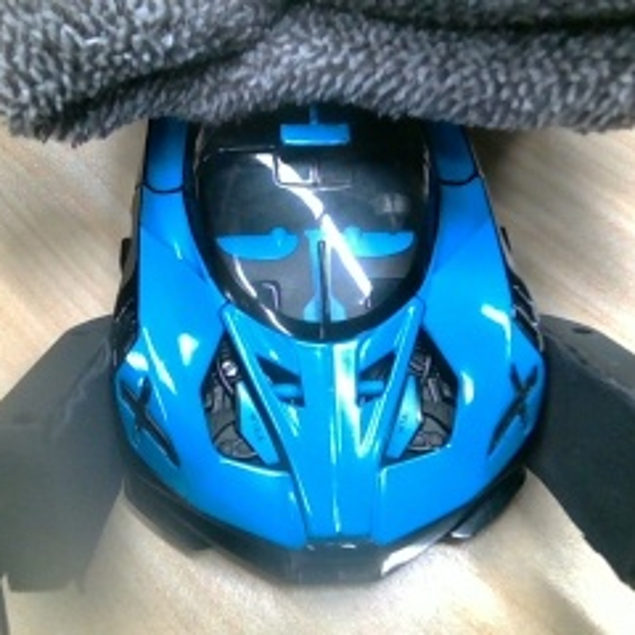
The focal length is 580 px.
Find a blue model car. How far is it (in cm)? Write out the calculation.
Location: (329, 371)
Endpoints: (112, 342), (541, 342)
Size in pixels = 541 − 112 = 429 px
True size ≈ 5.8 cm
Distance from the camera = focal length × true size ÷ size in pixels = 580 × 5.8 ÷ 429 = 7.8 cm
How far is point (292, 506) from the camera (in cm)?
7.9
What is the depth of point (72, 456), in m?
0.07
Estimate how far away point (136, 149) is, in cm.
14.2
